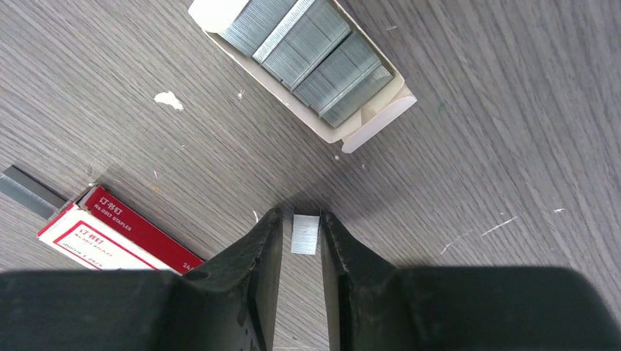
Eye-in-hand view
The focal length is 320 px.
1. Which sits in front relative to the camera, point (46, 201) or point (228, 276)?
Point (228, 276)
2. Estimate how far from the lens point (534, 77) is. A rough figure will do.
11 centimeters
3. Out of point (167, 134) and point (270, 19), which one is the farther away?
Point (167, 134)
